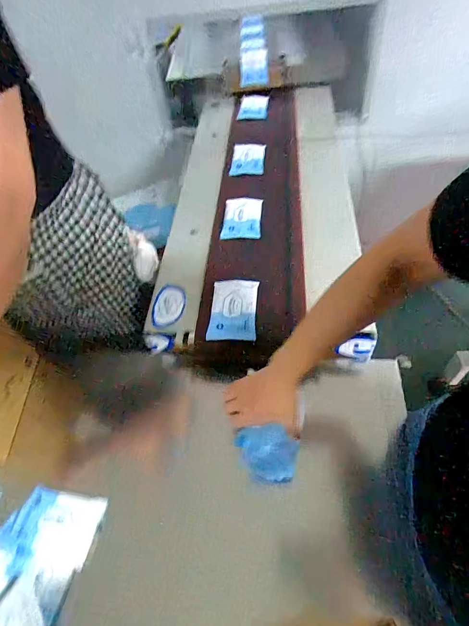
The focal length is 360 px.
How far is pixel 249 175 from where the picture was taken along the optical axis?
3.467 ft

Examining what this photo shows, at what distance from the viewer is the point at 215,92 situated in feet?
4.618

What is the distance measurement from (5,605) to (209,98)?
1.622 m

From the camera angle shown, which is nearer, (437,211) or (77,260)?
(437,211)

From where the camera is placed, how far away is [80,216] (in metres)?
0.658

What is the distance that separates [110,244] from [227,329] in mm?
301

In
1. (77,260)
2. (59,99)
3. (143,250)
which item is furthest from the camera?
(59,99)

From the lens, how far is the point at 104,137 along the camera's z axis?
133.9 centimetres

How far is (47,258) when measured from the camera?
0.647 m

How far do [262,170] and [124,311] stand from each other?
0.587m

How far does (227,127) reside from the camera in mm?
1333

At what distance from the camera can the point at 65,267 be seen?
2.216 ft

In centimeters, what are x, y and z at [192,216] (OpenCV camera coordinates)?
(-14.3, -32.8, 120.5)

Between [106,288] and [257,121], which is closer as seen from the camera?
[106,288]

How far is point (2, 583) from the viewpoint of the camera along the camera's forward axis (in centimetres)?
52.0

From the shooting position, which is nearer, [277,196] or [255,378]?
[255,378]

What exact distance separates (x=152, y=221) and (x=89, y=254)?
0.731 meters

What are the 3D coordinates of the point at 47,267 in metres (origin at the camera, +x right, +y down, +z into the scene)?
(-0.344, -0.084, 0.656)

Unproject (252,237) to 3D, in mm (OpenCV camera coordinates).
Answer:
(41, -175, 822)

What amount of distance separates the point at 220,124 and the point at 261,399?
3.720 ft

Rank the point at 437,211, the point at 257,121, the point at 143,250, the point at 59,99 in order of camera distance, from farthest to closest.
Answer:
the point at 257,121 → the point at 59,99 → the point at 143,250 → the point at 437,211

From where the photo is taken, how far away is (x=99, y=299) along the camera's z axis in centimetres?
74.3

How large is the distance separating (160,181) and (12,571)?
134.1 cm
